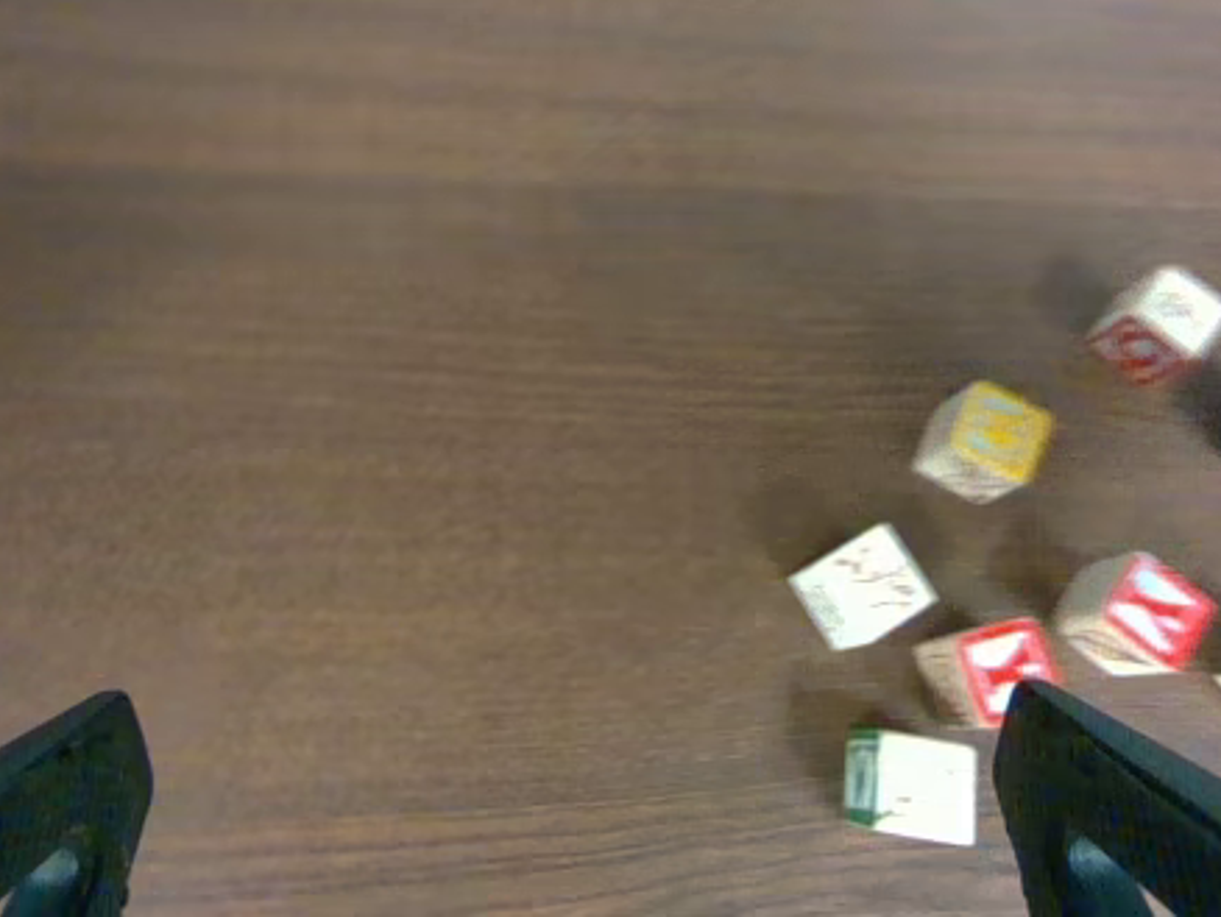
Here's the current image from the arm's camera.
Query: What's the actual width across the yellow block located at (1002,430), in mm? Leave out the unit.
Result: 33
